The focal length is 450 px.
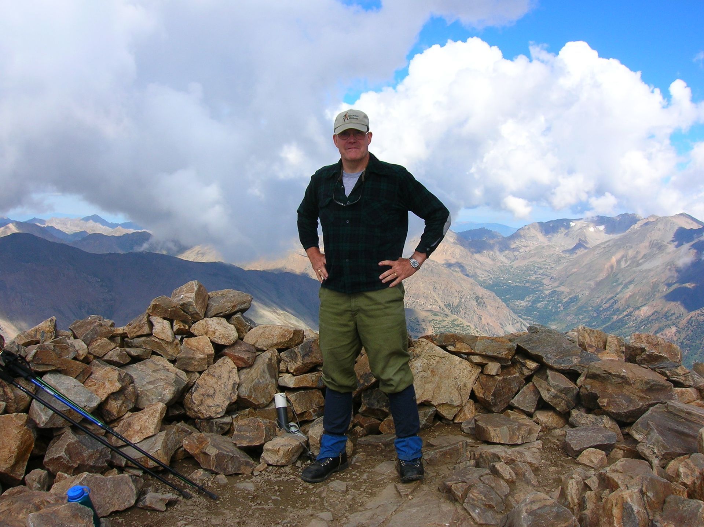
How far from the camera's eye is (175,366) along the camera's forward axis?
8281mm

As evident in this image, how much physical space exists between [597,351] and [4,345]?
1039 cm

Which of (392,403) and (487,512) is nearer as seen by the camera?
(487,512)

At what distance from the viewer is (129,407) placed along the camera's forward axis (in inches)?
286

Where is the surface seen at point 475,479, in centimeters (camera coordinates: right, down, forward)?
(148, 260, 543)

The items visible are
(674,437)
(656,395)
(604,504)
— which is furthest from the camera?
(656,395)

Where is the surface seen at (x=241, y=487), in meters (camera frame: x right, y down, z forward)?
(-1.53, 3.09, 6.21)

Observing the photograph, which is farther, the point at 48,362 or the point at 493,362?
the point at 493,362

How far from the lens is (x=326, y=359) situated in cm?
650

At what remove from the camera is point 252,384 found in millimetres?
8062

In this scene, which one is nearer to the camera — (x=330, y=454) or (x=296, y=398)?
(x=330, y=454)

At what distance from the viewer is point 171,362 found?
840 centimetres

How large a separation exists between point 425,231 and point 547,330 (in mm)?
4867

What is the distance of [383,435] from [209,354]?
3482 millimetres

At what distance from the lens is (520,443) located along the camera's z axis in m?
6.83

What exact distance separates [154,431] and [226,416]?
4.07ft

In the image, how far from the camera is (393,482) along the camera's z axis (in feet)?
19.7

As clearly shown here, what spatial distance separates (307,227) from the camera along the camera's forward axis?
6.91 metres

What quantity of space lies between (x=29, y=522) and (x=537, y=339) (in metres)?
7.93

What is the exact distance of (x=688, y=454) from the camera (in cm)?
562

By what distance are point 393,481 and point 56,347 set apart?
5.63 metres

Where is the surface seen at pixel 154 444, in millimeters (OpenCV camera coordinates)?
(-2937, 2684, 6676)

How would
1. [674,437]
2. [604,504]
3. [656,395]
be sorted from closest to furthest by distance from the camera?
[604,504]
[674,437]
[656,395]
